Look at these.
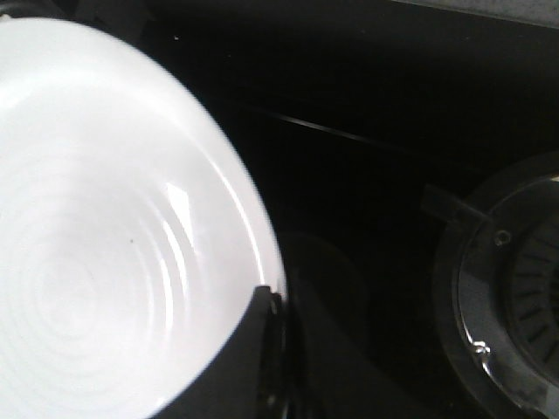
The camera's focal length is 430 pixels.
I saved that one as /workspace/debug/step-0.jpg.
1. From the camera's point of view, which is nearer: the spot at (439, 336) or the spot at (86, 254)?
Closer: the spot at (86, 254)
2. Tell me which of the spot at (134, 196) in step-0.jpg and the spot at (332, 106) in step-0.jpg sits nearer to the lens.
The spot at (134, 196) in step-0.jpg, by the look of it.
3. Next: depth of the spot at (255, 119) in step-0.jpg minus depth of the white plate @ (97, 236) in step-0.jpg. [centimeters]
Around 18.8 cm, I think.
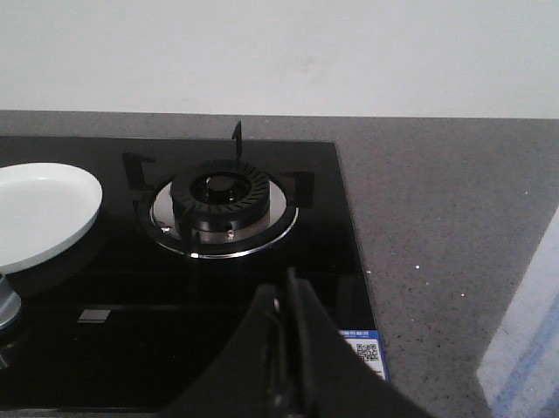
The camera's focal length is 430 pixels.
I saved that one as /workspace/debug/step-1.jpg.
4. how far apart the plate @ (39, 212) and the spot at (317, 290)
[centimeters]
Approximately 31.6 cm.
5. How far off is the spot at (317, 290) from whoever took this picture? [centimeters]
Around 39.4 cm.
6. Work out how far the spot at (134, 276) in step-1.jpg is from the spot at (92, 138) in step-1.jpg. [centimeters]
The distance is about 30.1 cm.
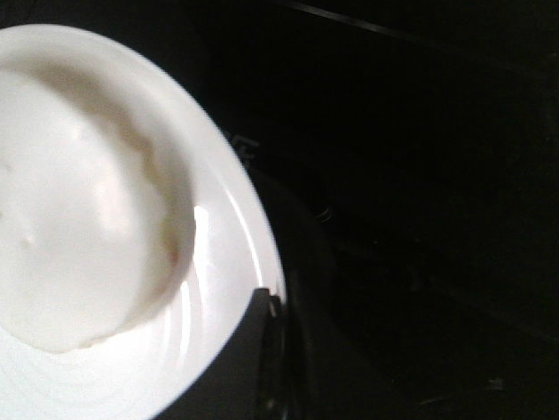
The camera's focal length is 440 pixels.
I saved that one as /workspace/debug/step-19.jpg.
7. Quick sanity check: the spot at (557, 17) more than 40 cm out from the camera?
no
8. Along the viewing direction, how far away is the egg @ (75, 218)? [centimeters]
Approximately 14.2 cm.
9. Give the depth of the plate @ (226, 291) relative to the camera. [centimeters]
13.3 cm, roughly.
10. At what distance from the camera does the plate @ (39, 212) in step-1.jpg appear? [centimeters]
It's about 47.5 cm away.
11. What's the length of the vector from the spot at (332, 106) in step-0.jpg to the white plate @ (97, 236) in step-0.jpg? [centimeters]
Best guess: 21.6 cm.
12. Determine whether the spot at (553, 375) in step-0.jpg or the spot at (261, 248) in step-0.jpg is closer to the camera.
It's the spot at (261, 248) in step-0.jpg.
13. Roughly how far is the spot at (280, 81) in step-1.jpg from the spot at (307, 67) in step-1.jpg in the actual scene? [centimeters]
They're about 4.8 cm apart.
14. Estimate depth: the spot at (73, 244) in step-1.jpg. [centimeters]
Around 43.9 cm.
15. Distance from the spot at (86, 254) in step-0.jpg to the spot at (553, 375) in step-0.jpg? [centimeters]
About 22.7 cm, straight-line.
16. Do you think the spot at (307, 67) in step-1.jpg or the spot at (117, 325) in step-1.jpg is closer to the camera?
the spot at (117, 325) in step-1.jpg
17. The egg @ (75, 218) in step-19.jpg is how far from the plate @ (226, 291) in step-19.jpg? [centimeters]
Estimated: 5.5 cm.
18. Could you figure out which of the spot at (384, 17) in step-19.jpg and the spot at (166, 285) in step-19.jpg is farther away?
The farther one is the spot at (384, 17) in step-19.jpg.
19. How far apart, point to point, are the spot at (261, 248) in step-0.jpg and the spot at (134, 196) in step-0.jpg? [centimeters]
~4.5 cm
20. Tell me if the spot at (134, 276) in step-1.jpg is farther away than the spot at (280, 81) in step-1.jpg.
no
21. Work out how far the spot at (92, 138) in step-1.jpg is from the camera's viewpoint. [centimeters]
Roughly 62.3 cm.
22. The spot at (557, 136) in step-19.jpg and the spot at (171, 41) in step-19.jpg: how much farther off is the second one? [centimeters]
Around 4.7 cm deeper.
